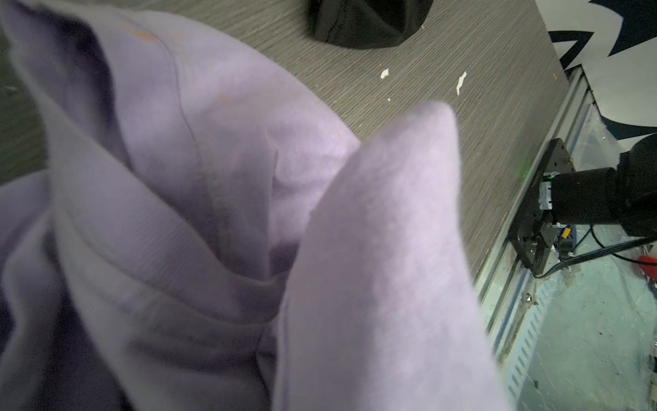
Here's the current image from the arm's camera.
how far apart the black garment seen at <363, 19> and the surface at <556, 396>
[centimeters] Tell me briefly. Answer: approx 44.8 centimeters
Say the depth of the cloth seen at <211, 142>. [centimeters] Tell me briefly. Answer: 9.4 centimeters from the camera.
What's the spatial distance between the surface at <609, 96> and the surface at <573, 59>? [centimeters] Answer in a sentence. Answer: My estimate is 9.7 centimeters.
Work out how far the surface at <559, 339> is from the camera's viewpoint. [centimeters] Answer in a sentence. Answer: It's 29.9 centimeters away.
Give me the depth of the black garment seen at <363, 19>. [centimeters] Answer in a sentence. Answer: It's about 16.1 centimeters away.
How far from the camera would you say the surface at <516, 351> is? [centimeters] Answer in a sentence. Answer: Its depth is about 25.6 centimeters.
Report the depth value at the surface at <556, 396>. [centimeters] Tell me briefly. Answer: Maybe 28.4 centimeters.
